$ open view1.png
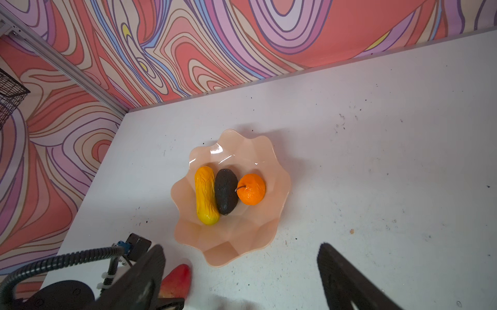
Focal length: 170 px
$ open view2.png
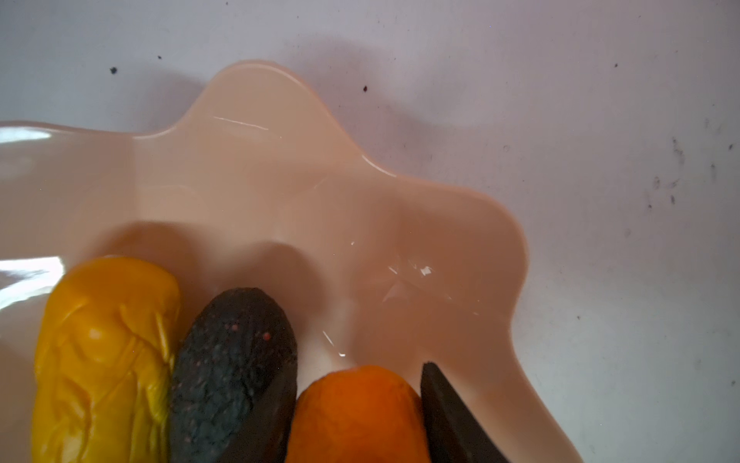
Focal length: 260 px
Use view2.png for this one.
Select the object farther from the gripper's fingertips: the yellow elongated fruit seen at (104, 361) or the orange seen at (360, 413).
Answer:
the yellow elongated fruit
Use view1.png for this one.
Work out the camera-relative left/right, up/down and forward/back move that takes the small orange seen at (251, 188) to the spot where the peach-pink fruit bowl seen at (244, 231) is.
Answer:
0.5 inches to the left; 3.0 inches down; 0.1 inches back
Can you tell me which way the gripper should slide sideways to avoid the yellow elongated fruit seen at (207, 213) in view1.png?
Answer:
right
